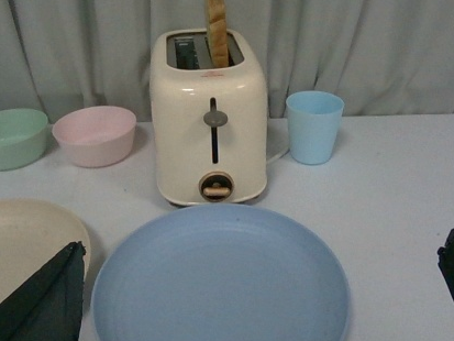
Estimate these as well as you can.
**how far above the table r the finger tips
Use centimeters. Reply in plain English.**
The tips are 26.5 cm up.

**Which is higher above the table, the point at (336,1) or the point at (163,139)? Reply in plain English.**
The point at (336,1) is higher.

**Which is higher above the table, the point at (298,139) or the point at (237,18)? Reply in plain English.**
It's the point at (237,18).

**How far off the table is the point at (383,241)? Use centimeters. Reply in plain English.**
It's 0.0 cm up.

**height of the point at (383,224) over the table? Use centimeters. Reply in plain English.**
Its height is 0.0 cm.

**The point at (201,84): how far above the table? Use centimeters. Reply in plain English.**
Its height is 15.7 cm.

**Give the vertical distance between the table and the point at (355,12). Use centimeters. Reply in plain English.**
It's 17.6 cm up.

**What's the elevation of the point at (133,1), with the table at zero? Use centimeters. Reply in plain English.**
Its height is 20.1 cm.

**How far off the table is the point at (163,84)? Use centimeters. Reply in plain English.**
Its height is 15.5 cm.

